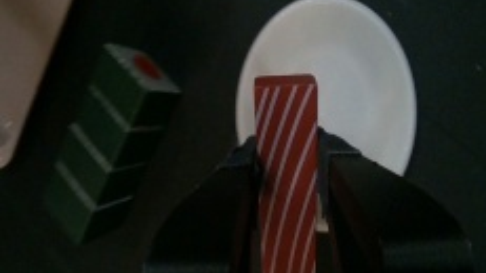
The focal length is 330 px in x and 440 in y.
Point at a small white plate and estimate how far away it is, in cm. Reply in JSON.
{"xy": [362, 70], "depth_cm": 18.9}
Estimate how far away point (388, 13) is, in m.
0.188
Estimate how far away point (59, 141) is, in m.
0.266
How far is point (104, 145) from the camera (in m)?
0.205
